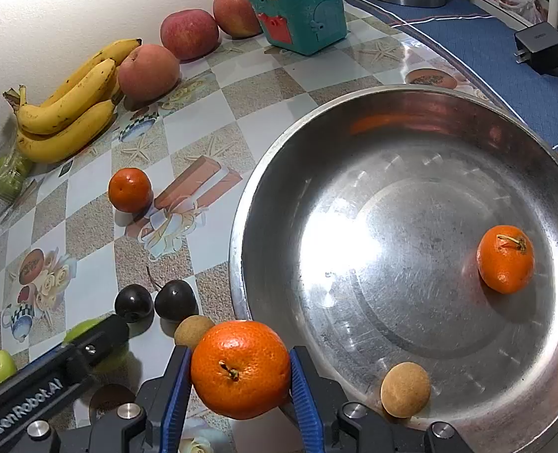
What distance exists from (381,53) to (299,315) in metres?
0.269

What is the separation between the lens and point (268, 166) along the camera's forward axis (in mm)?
181

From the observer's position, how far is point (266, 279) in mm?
162

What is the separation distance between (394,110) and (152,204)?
7.99 inches

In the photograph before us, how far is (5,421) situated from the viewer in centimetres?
5.3

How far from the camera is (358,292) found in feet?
0.545

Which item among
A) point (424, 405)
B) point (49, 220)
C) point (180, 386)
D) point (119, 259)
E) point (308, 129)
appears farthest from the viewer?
point (49, 220)

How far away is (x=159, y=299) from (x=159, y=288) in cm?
2.8

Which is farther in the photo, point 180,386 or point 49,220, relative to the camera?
point 49,220

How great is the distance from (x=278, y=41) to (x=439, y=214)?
250mm

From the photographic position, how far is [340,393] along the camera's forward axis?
83mm

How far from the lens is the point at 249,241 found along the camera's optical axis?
16.3 cm

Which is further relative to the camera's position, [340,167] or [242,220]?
[340,167]

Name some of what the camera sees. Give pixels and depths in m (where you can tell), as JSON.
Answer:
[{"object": "small brown fruit", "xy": [405, 383], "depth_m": 0.118}, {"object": "black charger", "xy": [542, 49]}]

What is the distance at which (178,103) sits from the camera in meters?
0.296

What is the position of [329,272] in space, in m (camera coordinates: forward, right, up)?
(0.175, 0.030, -0.026)

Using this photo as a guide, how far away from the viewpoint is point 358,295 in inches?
6.50

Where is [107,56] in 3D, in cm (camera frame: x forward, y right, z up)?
(30.3, -20.5, 23.1)
